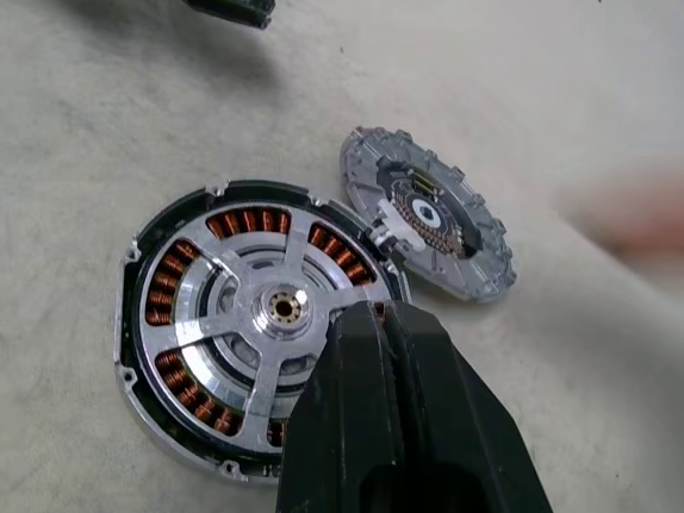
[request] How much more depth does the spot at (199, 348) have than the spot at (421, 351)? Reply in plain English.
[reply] That's about 51 mm.
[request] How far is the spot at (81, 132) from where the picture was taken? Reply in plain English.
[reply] Looks like 150 mm.
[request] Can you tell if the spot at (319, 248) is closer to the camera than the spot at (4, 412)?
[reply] No.
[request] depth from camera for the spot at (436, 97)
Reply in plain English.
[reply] Looks like 259 mm.
